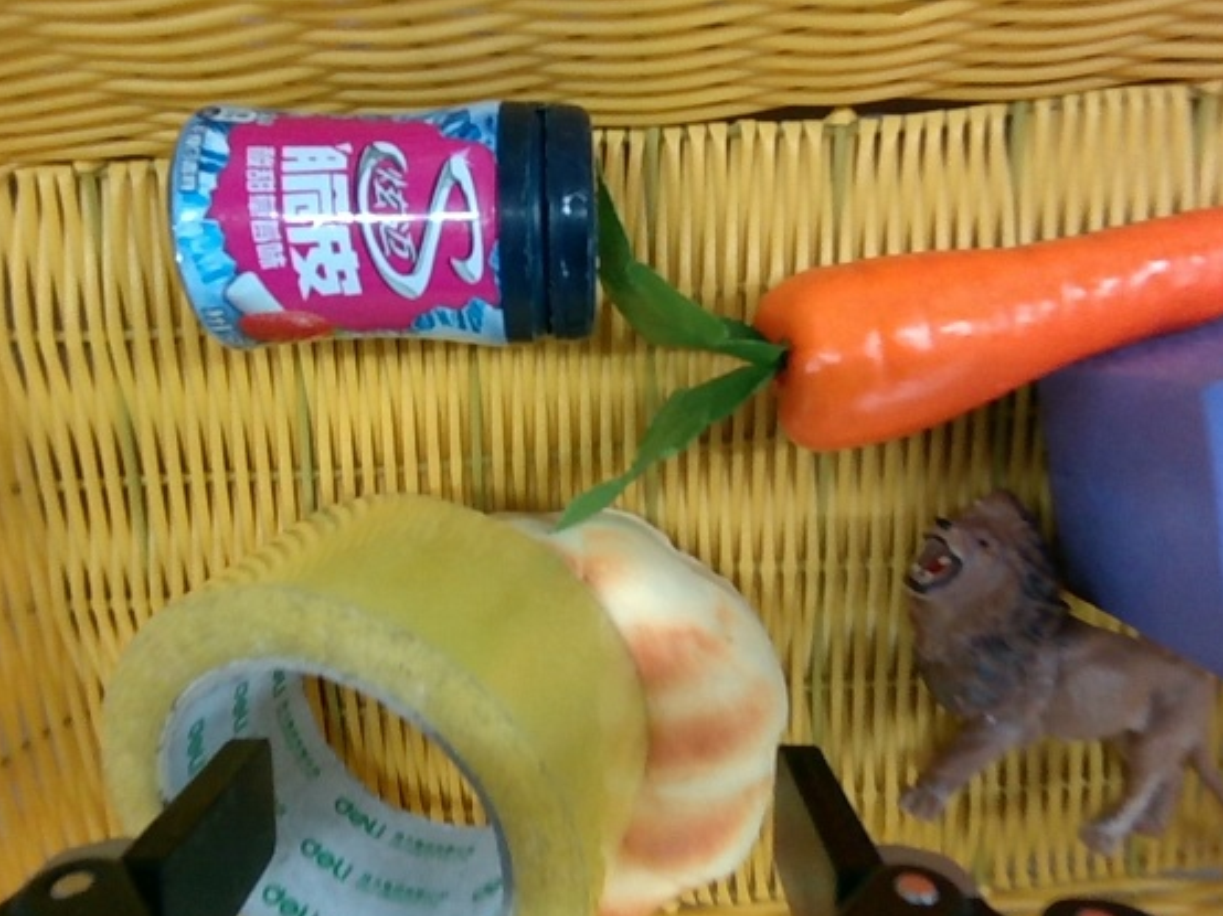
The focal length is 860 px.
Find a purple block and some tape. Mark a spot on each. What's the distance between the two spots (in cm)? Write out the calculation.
Purple block: at (1168, 427), depth ≈ 16.9 cm
Tape: at (418, 603), depth ≈ 15.9 cm
Gap across the image ≈ 15.1 cm
Depth gap = 16.9 - 15.9 = 1.0 cm
Straight-line distance = √(gap across the image² + depth gap²) = √(15.1² + 1.0²) = 15.1 cm
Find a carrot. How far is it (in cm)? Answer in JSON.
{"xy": [904, 341], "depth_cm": 17.6}
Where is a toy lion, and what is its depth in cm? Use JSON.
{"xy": [1027, 672], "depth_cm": 19.9}
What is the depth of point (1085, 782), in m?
0.23
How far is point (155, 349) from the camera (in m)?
0.21
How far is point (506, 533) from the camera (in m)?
0.20
